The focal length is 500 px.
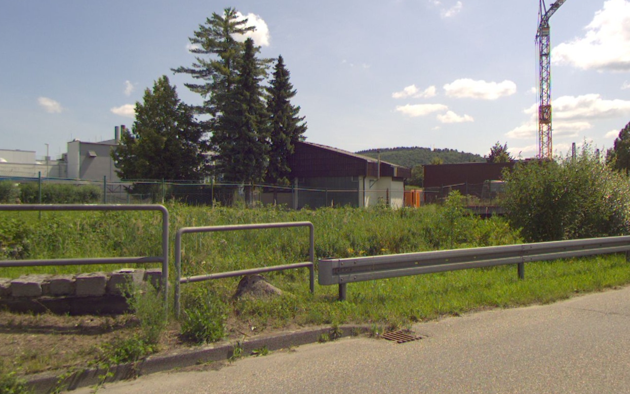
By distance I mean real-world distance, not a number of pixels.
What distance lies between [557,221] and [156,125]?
4047 cm

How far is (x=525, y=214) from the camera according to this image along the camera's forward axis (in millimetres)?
12047

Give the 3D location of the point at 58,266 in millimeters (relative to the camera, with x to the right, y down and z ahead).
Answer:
(-7245, 1892, 14000)

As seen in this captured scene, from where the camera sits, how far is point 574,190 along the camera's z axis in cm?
1267

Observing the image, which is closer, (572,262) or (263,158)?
(572,262)

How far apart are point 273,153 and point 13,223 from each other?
94.0 feet

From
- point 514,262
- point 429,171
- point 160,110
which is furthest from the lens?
point 429,171

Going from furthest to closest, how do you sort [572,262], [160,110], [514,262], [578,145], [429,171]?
[429,171], [160,110], [578,145], [572,262], [514,262]

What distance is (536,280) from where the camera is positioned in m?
8.32

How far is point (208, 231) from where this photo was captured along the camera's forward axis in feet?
63.5

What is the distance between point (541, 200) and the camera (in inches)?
468

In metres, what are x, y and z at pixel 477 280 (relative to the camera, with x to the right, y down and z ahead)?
(2.65, 1.30, 8.26)

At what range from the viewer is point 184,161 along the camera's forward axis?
4548 cm

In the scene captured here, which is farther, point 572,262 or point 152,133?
point 152,133

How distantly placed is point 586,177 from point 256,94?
33581mm

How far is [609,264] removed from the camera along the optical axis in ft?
32.9

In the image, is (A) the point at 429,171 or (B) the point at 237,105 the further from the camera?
(A) the point at 429,171

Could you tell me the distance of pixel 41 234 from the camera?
14765 millimetres

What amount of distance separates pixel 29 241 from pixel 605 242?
15504 mm

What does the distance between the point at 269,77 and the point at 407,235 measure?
27.0 meters

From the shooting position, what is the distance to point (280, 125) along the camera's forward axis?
146ft

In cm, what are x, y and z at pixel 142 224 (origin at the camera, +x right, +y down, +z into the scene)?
(-652, 99, 1867)

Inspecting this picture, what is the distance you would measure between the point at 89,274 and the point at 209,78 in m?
35.4
